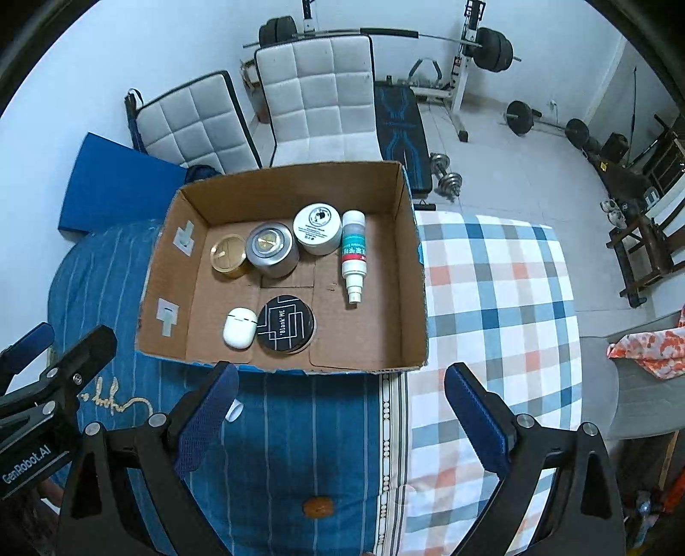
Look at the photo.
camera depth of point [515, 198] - 127.3 centimetres.
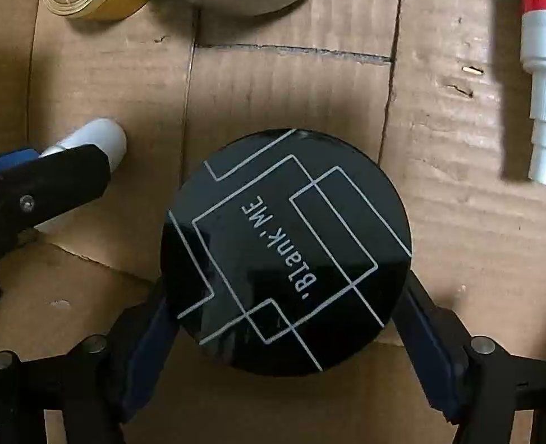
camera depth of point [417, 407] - 11.2 centimetres.
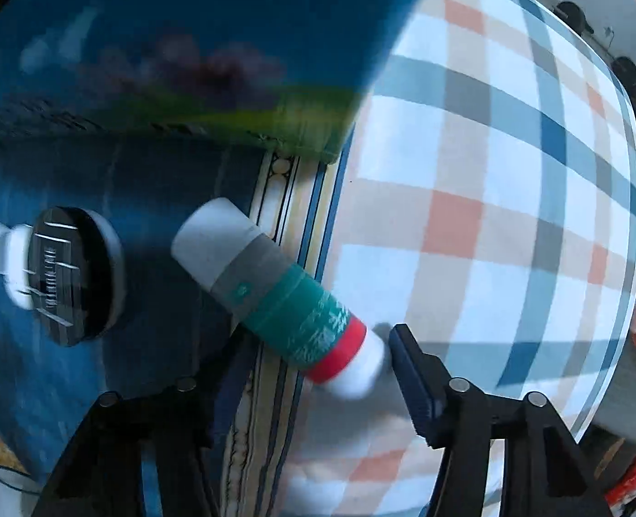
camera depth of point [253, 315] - 9.5 centimetres.
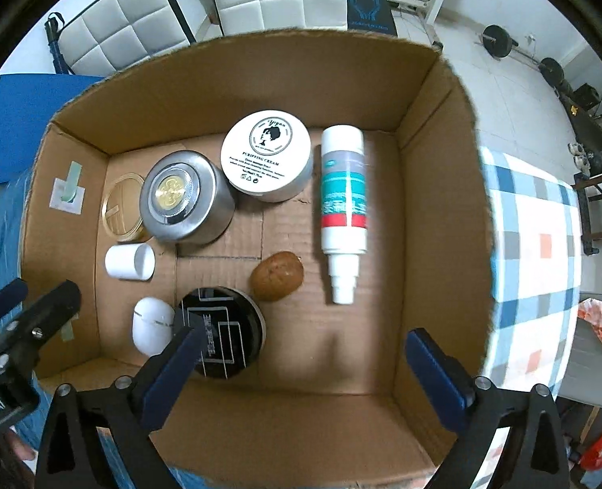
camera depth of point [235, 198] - 19.8 centimetres.
